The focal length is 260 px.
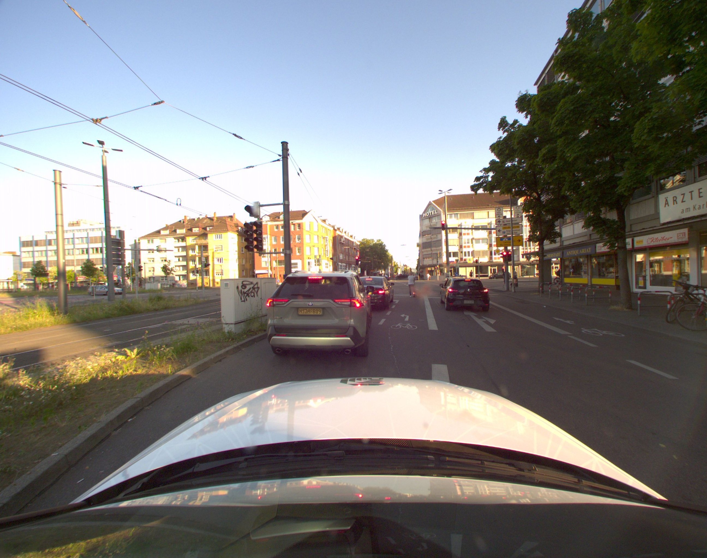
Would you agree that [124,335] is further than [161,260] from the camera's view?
No

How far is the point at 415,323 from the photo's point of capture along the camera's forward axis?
852cm

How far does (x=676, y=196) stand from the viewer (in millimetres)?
10474

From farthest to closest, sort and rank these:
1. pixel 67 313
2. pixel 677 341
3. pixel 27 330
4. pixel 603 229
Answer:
pixel 67 313, pixel 603 229, pixel 27 330, pixel 677 341

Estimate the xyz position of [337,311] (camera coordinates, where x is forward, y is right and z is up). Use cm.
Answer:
(438, -35, -56)

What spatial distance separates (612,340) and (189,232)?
91.6 m

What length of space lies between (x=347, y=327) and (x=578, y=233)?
76.4 ft

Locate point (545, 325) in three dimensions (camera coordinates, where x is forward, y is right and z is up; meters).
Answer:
(7.85, 5.55, -1.41)

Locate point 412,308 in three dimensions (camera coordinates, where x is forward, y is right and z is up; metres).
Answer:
(12.34, 2.53, -1.40)

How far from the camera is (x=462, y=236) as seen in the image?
207 feet

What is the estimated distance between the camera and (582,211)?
1090cm

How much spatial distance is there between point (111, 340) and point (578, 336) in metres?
11.8

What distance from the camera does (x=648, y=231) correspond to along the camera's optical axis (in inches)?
465

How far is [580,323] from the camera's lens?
810cm

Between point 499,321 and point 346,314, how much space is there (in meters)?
6.46

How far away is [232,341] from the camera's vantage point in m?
6.00

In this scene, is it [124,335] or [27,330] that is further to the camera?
[27,330]

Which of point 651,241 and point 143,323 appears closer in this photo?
point 143,323

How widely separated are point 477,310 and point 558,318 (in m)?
2.79

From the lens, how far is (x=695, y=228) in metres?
11.0

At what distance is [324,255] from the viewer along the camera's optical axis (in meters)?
75.2

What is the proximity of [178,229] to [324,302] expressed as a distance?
90628 mm

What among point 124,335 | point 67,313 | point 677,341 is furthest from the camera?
point 67,313
